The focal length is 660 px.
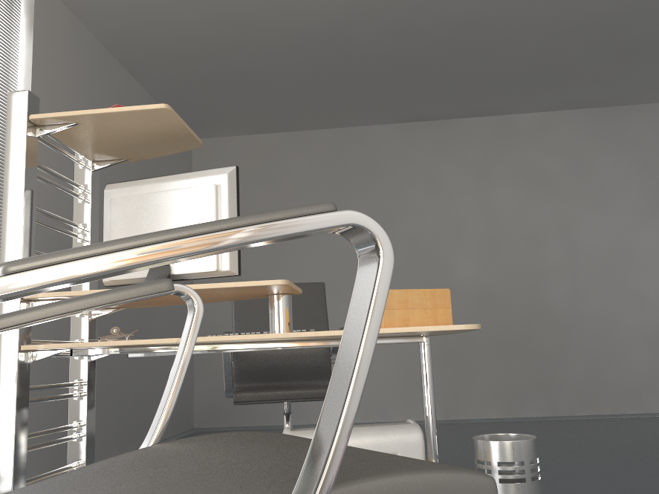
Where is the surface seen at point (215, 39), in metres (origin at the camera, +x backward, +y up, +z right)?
(-4.81, 1.53, -0.84)

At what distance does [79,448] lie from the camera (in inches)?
95.1

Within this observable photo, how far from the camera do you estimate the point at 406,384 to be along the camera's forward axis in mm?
6335

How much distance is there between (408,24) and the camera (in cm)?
473

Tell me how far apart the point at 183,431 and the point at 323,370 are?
3357mm

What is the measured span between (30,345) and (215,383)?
4.64 meters

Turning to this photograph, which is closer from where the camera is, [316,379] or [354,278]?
[316,379]

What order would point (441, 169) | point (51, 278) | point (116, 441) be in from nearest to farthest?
point (51, 278), point (116, 441), point (441, 169)

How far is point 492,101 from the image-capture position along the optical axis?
6284mm

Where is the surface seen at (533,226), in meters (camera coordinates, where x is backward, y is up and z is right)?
(-6.46, 0.20, 2.00)

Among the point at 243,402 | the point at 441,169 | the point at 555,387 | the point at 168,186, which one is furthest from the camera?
the point at 441,169

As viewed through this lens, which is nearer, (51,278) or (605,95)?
(51,278)

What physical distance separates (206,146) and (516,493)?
5504 mm

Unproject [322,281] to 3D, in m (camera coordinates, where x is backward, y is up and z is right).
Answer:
(-6.57, -0.34, -0.07)

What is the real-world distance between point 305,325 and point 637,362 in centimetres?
417

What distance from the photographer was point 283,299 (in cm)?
223

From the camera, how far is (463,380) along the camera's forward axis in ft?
20.6

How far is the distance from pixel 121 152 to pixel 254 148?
4.41 metres

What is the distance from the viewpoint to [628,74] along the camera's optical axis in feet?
19.1

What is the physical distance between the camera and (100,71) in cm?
476

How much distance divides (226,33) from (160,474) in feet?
14.5

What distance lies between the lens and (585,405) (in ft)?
20.2

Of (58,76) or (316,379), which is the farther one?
(58,76)
